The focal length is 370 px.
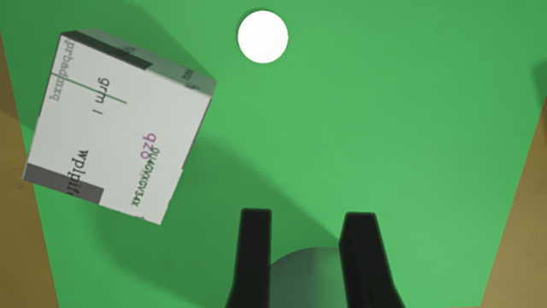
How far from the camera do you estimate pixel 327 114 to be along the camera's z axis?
199mm

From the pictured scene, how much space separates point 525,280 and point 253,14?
255 mm

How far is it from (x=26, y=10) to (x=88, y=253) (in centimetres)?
13.3

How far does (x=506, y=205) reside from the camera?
9.11 inches

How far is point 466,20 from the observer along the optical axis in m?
0.187

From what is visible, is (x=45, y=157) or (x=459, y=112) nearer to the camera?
(x=45, y=157)

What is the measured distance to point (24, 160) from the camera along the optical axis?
193 millimetres

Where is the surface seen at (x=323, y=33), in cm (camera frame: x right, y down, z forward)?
(2.5, -6.0, 18.3)

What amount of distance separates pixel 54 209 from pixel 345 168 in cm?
16.5

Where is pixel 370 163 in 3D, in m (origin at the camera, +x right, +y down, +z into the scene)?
(0.056, 0.005, 0.212)

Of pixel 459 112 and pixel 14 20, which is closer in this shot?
pixel 14 20

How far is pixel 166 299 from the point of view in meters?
0.233

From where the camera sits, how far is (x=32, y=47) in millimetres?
173

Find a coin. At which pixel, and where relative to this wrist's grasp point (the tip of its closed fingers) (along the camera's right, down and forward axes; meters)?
(262, 37), offset (-0.014, -0.076, 0.083)

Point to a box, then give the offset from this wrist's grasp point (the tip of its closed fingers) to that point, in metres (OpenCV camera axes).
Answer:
(116, 124), offset (-0.073, -0.031, 0.055)

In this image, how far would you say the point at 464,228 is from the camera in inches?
9.26

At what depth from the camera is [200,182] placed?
0.676 ft

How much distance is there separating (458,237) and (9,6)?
276 millimetres
